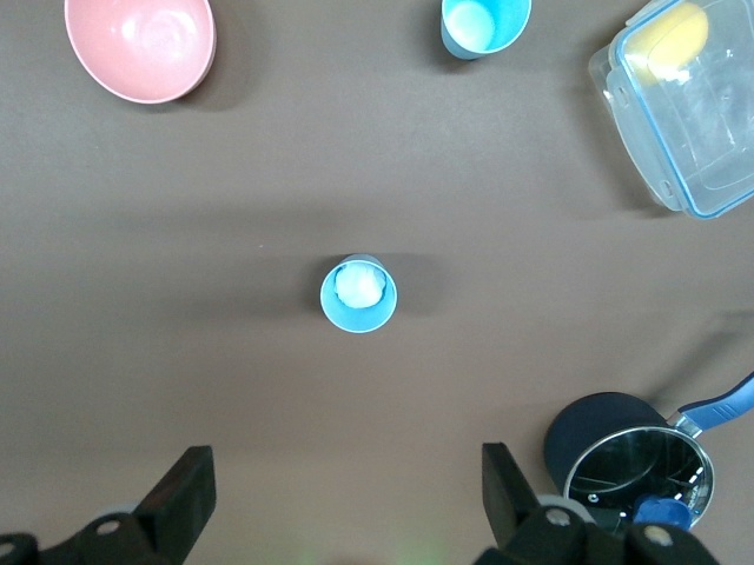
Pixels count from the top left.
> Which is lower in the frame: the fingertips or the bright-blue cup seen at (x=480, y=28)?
The fingertips.
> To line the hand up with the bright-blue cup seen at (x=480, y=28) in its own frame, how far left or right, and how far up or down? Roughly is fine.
11 centimeters right / 28 centimeters up.
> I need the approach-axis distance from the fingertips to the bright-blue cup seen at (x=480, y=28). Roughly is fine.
33 centimeters.
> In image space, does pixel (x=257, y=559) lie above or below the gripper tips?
Below.
